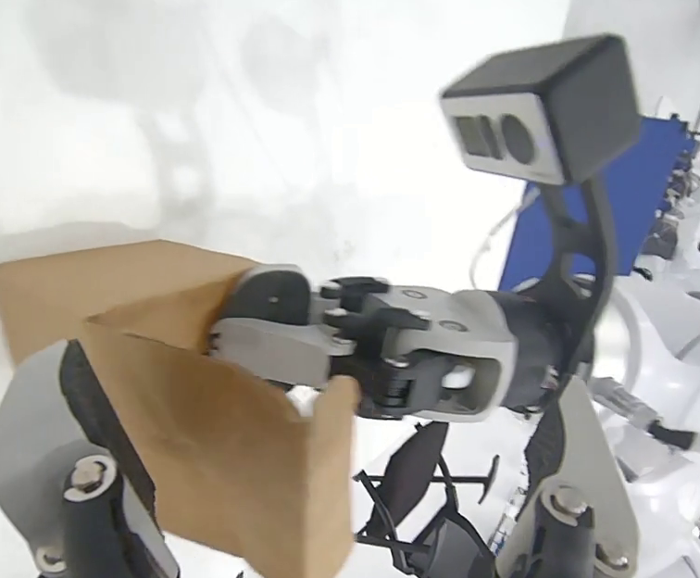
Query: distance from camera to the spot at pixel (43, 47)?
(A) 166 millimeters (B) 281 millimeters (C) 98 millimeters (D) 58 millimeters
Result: (A) 166 millimeters
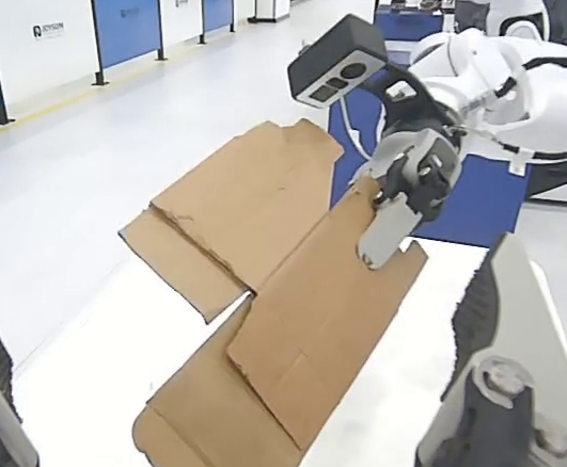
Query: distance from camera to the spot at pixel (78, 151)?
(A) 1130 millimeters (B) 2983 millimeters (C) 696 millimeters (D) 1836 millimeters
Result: (B) 2983 millimeters
